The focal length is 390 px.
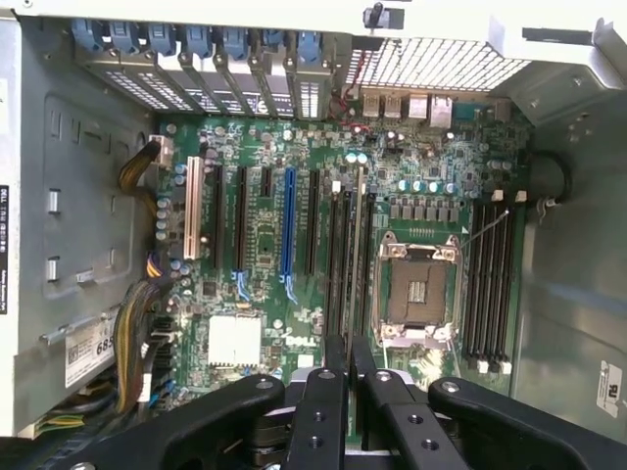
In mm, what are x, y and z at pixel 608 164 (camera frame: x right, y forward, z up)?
(192, 247, 49)

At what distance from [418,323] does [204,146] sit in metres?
0.24

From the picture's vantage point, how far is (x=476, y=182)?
13.10 inches

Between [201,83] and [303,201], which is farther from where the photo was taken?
[303,201]

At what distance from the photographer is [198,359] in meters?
0.34

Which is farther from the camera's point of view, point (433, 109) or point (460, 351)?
point (460, 351)

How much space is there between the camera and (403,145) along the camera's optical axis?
33.0cm

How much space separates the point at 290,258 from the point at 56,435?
21.6cm

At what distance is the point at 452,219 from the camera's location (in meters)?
0.33

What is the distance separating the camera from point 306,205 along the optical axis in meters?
0.33

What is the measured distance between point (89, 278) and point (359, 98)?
24.1 cm

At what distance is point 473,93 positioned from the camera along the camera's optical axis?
0.975ft

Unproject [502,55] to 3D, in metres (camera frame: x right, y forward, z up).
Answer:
(0.097, 0.195, 0.094)

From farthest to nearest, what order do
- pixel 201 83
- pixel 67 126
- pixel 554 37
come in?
pixel 201 83, pixel 67 126, pixel 554 37

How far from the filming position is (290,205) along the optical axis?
328 millimetres

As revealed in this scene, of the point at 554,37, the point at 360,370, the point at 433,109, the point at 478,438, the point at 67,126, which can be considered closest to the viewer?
the point at 478,438

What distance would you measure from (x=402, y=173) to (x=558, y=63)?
14.5cm

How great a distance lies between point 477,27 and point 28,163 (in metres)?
0.23

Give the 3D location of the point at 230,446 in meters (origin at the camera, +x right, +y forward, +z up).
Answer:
(-0.020, 0.094, -0.051)

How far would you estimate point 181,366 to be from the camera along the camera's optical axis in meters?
0.34

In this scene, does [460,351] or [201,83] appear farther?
[460,351]

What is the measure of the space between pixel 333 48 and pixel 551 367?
0.930ft

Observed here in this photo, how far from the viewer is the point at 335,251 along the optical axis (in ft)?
1.09
